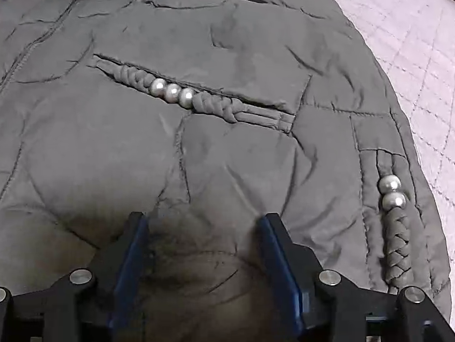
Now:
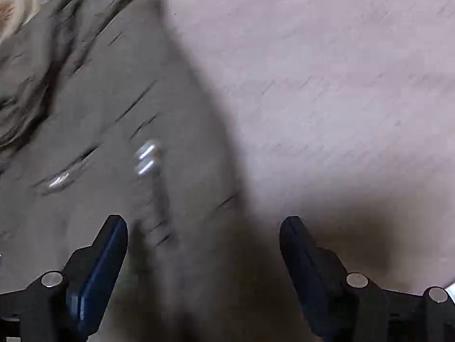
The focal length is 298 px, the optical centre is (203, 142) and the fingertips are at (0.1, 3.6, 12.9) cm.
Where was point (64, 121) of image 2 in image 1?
[182, 26]
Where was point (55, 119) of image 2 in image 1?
[149, 6]
